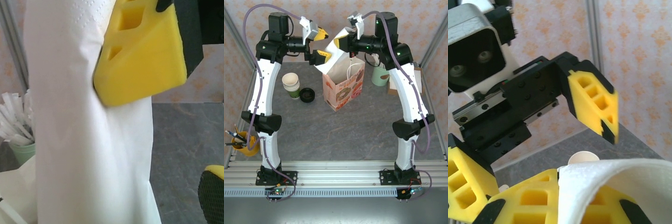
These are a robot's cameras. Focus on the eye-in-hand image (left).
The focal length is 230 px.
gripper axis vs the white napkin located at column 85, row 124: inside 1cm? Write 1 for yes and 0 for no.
0
